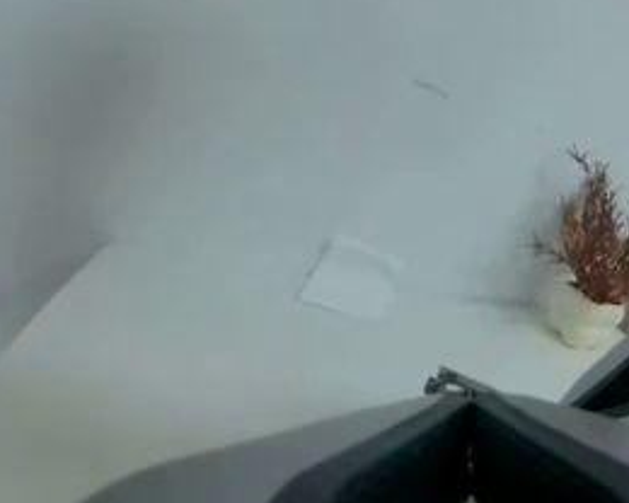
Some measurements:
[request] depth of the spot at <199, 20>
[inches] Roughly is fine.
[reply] 15 inches
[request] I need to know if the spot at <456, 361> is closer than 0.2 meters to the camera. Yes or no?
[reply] No
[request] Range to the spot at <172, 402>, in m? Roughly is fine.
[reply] 0.29 meters
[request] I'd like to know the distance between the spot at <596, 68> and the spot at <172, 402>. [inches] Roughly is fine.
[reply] 25 inches
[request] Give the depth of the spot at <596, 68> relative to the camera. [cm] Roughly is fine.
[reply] 37 centimeters
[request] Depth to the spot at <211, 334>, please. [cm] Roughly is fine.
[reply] 38 centimeters
